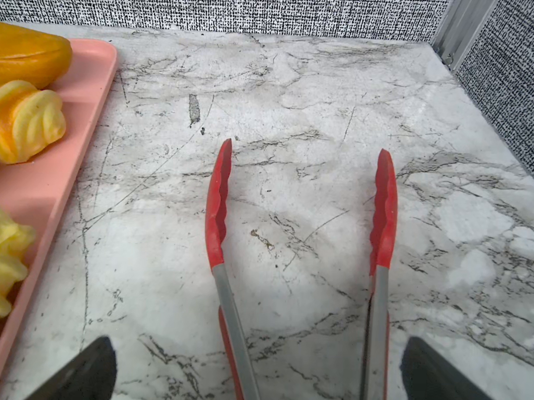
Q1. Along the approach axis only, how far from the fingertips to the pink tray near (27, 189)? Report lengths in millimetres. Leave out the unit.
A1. 122

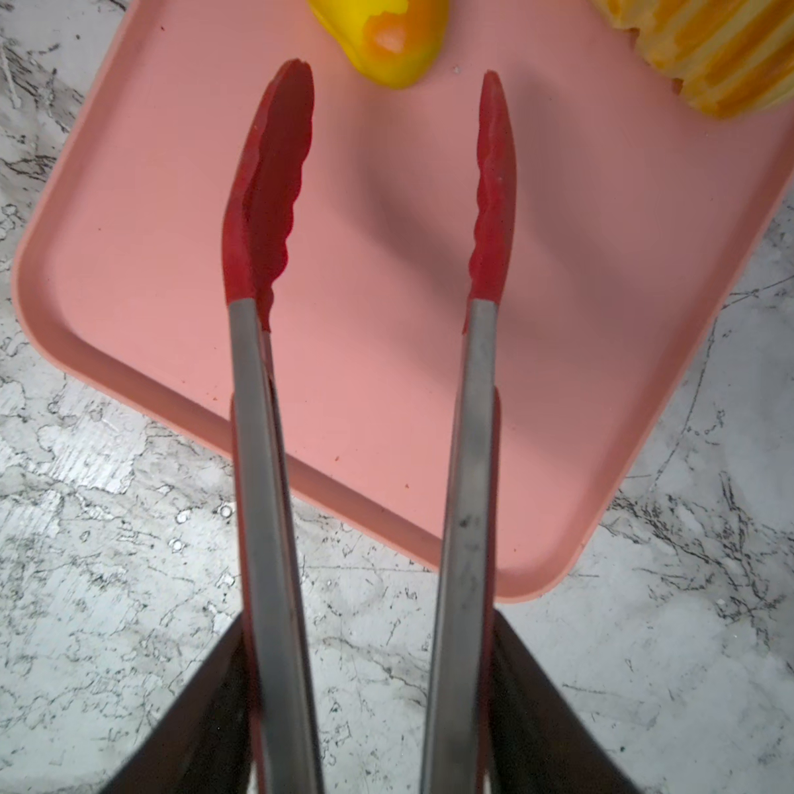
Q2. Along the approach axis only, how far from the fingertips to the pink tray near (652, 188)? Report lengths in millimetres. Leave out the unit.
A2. 156

